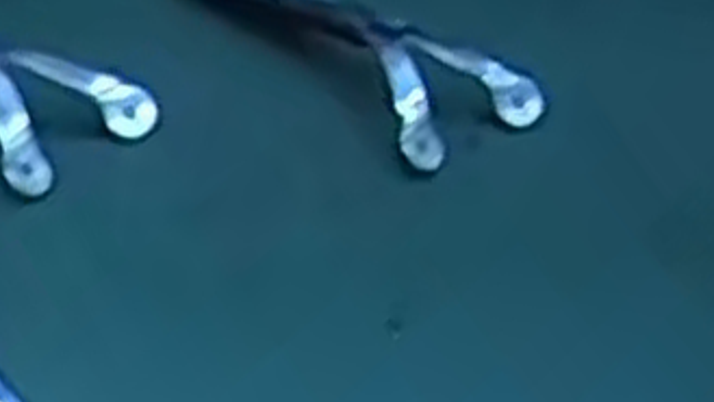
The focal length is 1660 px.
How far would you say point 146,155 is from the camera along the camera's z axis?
2.545 ft

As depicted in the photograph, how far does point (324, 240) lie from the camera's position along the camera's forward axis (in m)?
0.750

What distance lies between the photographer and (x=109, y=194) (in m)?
0.770

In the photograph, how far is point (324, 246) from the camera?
0.749 meters

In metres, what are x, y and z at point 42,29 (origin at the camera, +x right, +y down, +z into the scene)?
(-0.161, -0.088, 0.850)

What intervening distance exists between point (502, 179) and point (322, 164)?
0.086 metres

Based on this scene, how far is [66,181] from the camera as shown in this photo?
759mm

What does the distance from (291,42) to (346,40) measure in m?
0.027

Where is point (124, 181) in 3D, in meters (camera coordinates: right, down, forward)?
(-0.109, -0.009, 0.776)

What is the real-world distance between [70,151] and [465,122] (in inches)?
7.34

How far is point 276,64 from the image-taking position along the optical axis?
813 millimetres

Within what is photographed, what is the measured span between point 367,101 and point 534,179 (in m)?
0.087

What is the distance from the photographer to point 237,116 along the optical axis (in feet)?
2.579

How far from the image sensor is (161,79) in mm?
808

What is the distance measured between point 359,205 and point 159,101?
114mm

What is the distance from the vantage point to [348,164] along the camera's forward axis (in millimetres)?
766

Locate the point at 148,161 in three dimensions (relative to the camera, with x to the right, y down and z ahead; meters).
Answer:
(-0.098, -0.018, 0.776)

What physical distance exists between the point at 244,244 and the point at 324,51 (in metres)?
0.117
